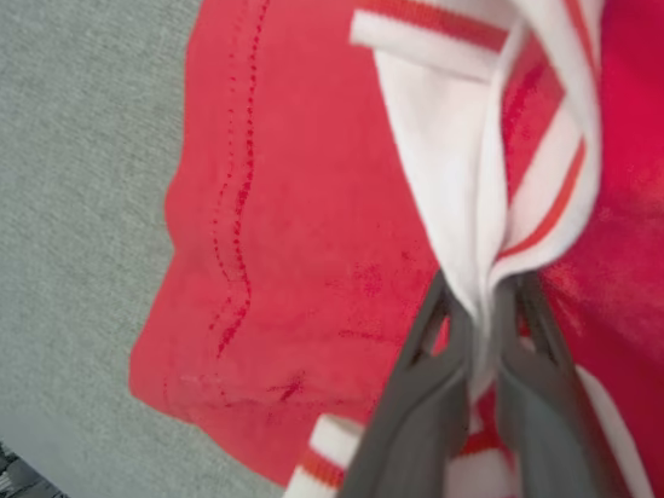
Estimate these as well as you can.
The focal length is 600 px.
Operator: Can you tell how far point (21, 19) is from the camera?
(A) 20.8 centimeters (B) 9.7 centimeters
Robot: A
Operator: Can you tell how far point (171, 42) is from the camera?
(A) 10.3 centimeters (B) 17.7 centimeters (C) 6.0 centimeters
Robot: B
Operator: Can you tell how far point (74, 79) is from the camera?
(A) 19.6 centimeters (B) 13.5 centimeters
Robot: A
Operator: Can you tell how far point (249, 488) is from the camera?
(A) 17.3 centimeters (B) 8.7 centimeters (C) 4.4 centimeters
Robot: A
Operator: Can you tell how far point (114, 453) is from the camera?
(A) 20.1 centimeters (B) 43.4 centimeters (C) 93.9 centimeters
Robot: A
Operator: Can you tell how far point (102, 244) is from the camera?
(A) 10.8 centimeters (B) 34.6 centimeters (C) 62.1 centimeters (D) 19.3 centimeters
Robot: D
